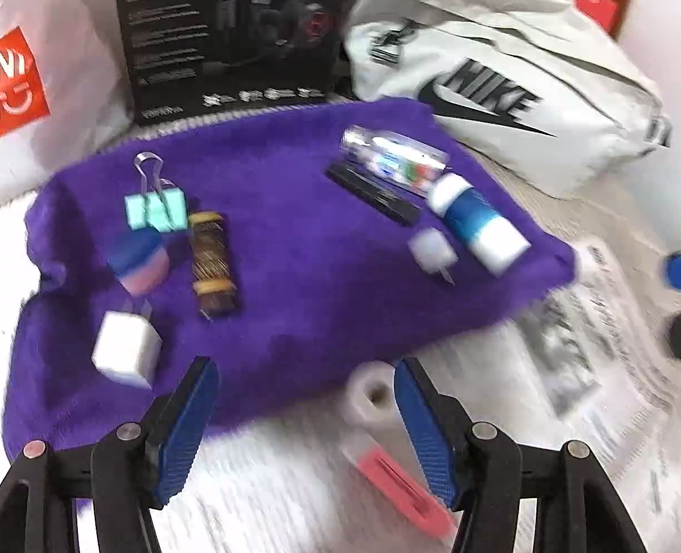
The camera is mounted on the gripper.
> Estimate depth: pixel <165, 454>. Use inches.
~2.5 inches
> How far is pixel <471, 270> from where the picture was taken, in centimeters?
~23.7 centimeters
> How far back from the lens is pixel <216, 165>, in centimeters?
~25.3 centimeters
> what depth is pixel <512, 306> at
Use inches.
~8.5 inches
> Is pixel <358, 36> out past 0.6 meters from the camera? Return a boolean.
false
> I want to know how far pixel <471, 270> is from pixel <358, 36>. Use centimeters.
~26.7 centimeters
